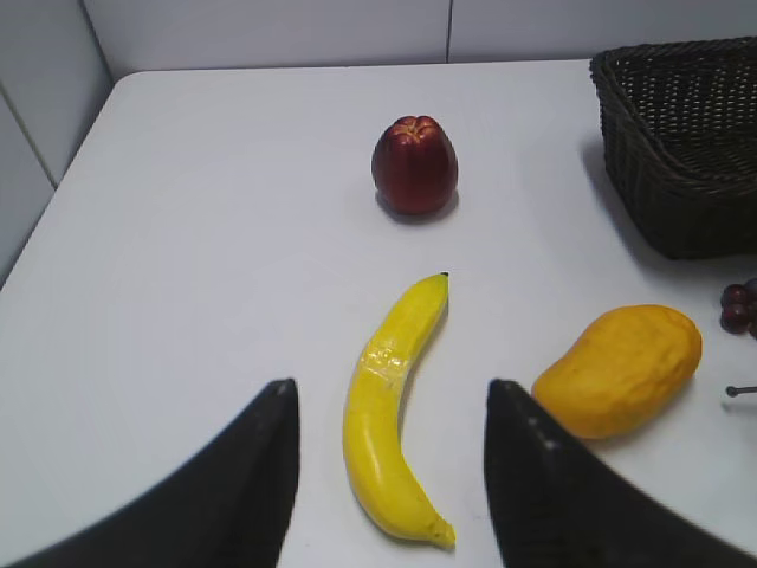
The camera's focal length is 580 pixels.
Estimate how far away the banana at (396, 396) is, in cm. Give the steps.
True span ≈ 15.1 cm
Edge pixels: (394, 304), (400, 540)
Apparent span = sqrt((400 - 394)^2 + (540 - 304)^2) = 236 px
Depth = focal length * true span / apparent span = 580 * 15.1 / 236 = 37.1 cm
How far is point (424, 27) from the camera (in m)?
0.658
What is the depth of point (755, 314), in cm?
40.6
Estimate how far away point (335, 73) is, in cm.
67.1
